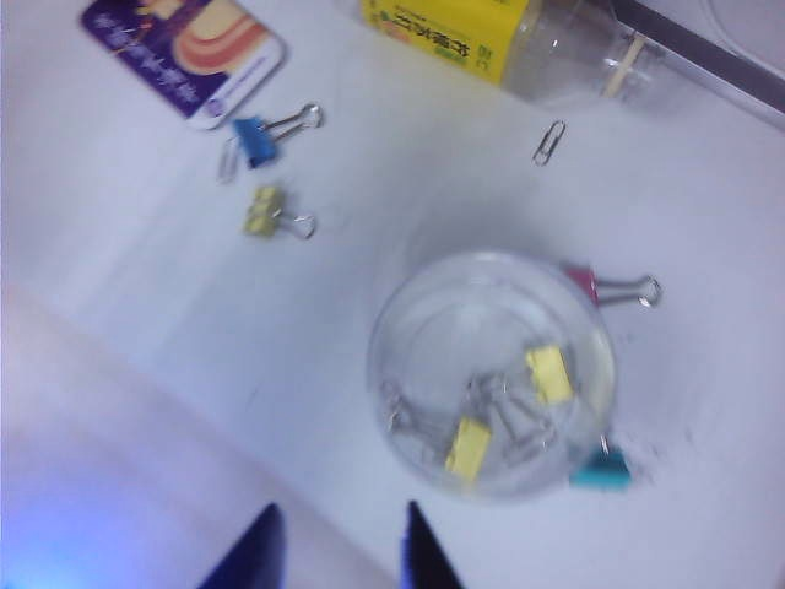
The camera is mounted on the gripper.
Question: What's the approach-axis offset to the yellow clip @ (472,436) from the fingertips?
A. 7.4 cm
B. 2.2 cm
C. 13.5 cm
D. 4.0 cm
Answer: C

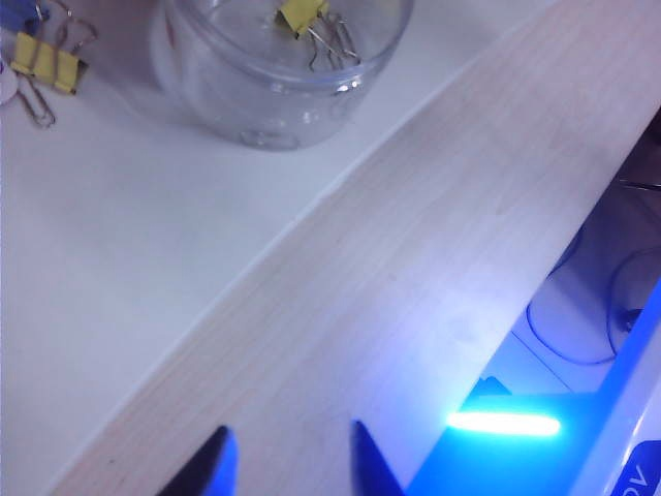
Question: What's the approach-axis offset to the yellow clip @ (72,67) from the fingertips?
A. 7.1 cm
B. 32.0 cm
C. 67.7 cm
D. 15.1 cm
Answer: D

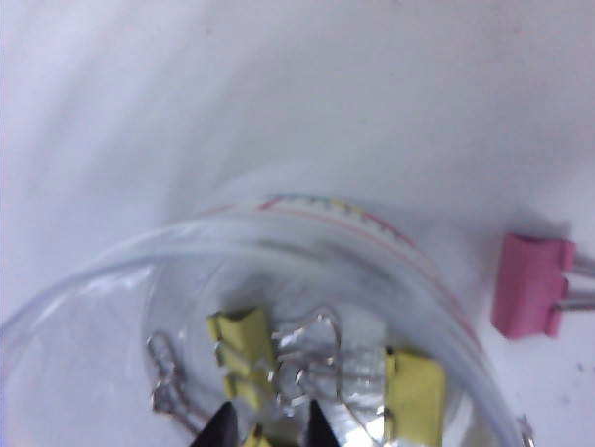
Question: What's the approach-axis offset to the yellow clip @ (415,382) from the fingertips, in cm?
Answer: 2.2 cm.

